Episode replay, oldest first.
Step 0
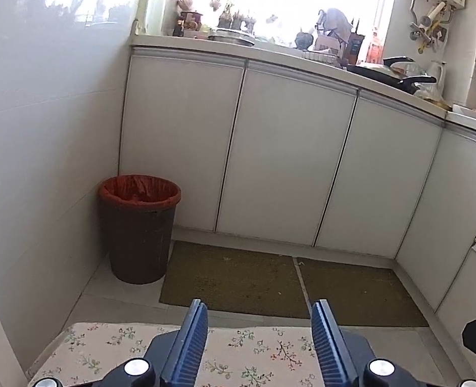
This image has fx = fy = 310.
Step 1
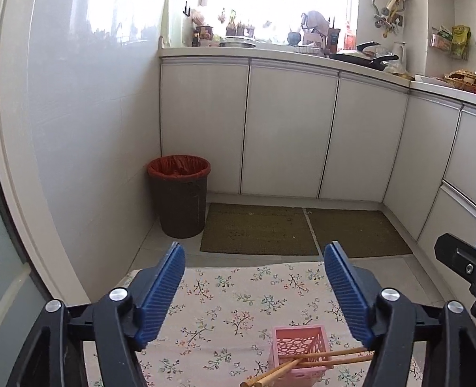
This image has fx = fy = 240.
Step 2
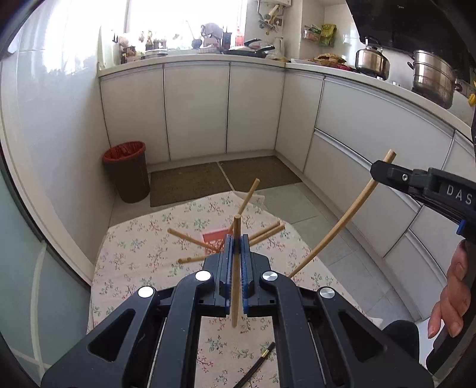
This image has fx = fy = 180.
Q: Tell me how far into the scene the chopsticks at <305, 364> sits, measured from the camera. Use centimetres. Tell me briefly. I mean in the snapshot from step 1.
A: 26.1 centimetres or so.
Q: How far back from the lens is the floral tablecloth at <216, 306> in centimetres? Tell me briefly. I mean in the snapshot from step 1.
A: Depth: 43.8 centimetres.
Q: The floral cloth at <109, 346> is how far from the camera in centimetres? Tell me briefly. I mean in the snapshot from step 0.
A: Roughly 42.2 centimetres.
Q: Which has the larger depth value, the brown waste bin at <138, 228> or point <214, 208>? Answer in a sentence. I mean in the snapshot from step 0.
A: Point <214, 208> is farther.
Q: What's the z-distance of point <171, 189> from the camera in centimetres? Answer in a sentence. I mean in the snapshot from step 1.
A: It's roughly 89.9 centimetres from the lens.
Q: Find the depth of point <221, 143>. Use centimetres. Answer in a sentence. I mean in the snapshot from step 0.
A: It's 107.9 centimetres away.
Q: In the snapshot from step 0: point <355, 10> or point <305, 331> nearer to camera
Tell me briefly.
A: Point <305, 331>, I think.
